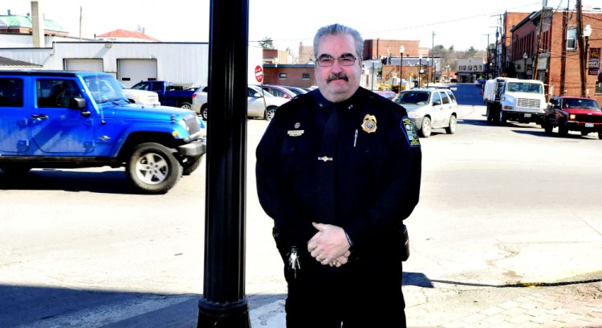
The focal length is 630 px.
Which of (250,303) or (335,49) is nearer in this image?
(335,49)

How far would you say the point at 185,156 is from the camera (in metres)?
10.2

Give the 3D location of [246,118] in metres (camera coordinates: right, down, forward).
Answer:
(-0.27, -0.22, 3.11)

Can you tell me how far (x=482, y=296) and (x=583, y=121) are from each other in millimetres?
21920

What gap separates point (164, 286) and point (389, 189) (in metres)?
3.53

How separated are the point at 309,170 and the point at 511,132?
85.0ft

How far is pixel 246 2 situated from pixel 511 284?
148 inches

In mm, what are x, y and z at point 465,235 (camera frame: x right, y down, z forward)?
(2004, 863, 7699)

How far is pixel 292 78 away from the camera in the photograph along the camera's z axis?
70.1 meters

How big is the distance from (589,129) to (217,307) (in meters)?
24.7

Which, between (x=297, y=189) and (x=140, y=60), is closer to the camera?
(x=297, y=189)

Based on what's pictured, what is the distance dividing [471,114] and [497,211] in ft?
117

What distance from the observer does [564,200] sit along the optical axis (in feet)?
33.1

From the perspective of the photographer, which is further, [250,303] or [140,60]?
[140,60]

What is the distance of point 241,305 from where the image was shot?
10.2 feet

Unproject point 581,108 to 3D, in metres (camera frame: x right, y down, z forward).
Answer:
(11.37, -2.26, 25.69)

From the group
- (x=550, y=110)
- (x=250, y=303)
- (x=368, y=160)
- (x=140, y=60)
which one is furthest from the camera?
(x=140, y=60)

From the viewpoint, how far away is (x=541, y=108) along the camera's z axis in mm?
30125

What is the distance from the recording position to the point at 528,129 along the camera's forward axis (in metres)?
29.0

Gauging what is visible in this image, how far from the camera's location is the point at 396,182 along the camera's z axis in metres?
2.66

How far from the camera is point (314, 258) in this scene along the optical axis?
273cm

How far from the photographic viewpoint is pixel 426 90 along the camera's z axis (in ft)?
76.2

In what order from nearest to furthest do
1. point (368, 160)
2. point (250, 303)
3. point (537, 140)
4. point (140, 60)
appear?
point (368, 160) → point (250, 303) → point (537, 140) → point (140, 60)
